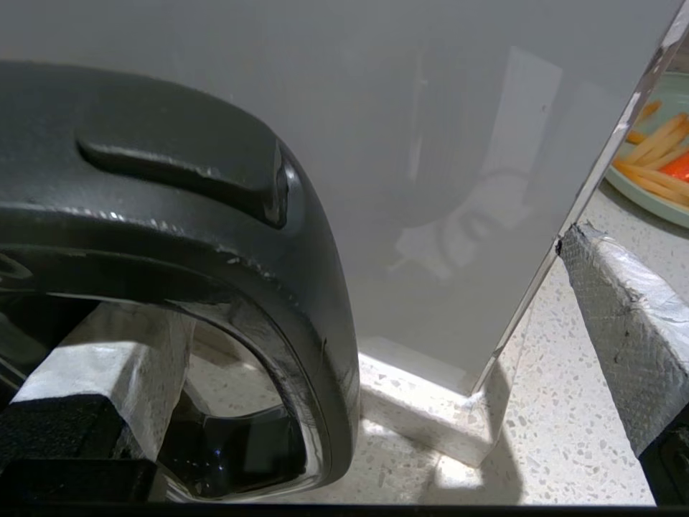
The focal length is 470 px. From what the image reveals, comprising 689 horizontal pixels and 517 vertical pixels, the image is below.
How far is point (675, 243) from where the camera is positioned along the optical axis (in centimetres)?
33.3

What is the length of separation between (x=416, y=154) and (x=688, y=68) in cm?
40.7

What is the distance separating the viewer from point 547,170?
0.124m

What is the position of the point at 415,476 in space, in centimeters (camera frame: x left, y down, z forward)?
(-3.7, 11.2, 23.6)

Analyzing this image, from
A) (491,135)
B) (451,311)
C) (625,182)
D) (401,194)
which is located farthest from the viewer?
(625,182)

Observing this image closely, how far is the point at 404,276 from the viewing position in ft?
0.583

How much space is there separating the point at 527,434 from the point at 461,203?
0.165m

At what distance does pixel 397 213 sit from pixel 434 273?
0.029 meters

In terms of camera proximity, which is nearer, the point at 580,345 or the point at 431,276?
the point at 431,276

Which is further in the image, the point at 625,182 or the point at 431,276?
the point at 625,182

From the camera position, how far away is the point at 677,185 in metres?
0.334

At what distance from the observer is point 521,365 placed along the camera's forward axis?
0.895 ft

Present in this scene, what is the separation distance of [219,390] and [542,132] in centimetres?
21.7

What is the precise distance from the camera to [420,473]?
9.34 inches

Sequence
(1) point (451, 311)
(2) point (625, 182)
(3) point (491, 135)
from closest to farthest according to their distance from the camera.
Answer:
(3) point (491, 135) < (1) point (451, 311) < (2) point (625, 182)

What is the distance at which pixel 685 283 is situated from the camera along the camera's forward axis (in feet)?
1.021

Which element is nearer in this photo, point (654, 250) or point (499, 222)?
point (499, 222)

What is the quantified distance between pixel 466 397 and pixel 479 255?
0.094 m

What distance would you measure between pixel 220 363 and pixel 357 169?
162 millimetres

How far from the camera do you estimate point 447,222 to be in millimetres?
150

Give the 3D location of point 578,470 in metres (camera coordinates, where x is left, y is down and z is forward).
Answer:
(-0.121, 0.110, 0.237)

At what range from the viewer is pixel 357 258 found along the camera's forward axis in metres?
0.180

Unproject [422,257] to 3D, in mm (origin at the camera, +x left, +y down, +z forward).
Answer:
(-28, 0, 167)
